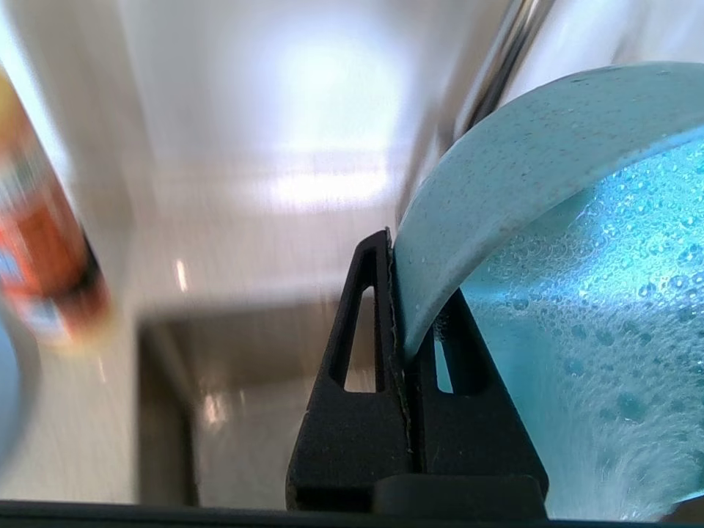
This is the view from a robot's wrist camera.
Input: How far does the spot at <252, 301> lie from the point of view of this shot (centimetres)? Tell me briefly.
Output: Roughly 39.5 cm.
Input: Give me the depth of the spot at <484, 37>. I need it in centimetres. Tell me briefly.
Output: 36.9 cm or so.
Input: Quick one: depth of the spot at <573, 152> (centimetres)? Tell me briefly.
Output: 7.8 cm from the camera.
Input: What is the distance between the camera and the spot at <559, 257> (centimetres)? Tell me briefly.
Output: Depth: 15.2 cm.
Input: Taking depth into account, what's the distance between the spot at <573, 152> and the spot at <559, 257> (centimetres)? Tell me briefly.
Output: That's roughly 8.2 cm.
